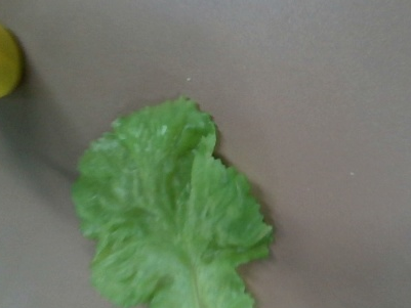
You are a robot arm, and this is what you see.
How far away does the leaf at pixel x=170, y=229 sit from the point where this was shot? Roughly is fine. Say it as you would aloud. twenty-two centimetres
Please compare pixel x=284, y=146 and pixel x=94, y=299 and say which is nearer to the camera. pixel x=284, y=146
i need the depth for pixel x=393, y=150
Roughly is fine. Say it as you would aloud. nineteen centimetres
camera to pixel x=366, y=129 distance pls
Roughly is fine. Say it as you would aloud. twenty centimetres
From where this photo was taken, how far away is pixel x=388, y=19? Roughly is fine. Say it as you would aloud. nineteen centimetres
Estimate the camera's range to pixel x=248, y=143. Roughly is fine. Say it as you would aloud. twenty-two centimetres
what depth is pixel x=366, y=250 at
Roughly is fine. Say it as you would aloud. twenty centimetres
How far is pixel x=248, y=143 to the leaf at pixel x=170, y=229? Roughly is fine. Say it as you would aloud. six centimetres
